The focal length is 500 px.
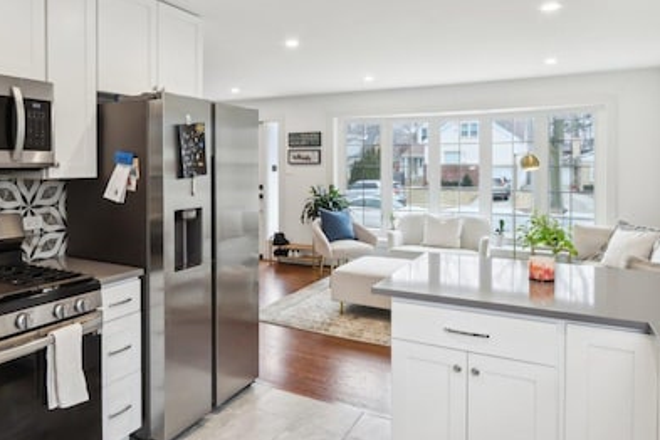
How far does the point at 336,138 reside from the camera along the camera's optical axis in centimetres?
732

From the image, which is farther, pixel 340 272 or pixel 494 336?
pixel 340 272

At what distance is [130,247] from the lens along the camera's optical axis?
246cm

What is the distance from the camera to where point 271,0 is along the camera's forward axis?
9.62 ft

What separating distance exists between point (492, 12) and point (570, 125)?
10.9 feet

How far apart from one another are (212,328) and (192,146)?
1.03 m

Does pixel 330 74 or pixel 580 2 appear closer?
pixel 580 2

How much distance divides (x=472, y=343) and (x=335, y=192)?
16.9 ft

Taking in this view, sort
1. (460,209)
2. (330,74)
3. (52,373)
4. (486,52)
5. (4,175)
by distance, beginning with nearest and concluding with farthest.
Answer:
1. (52,373)
2. (4,175)
3. (486,52)
4. (330,74)
5. (460,209)

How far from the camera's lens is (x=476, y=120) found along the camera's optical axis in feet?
21.7

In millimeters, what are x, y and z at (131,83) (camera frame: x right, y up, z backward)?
(-1127, 775, -2671)

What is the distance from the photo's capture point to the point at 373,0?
3.02m

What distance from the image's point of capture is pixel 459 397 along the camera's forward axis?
213cm

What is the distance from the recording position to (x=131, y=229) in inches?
96.4

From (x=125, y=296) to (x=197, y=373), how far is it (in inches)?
26.2

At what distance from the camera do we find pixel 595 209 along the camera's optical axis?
615 cm

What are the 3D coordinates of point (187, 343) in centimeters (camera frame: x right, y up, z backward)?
(-77, -65, -267)

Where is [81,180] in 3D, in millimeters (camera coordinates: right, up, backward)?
(-1348, 211, -2560)

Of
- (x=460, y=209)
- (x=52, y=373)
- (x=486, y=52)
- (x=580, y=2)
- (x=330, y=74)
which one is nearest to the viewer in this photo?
(x=52, y=373)

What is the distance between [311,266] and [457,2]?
4814mm

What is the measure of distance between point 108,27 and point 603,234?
5.13m

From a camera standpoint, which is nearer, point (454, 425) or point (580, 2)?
point (454, 425)

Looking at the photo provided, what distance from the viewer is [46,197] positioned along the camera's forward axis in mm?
2553
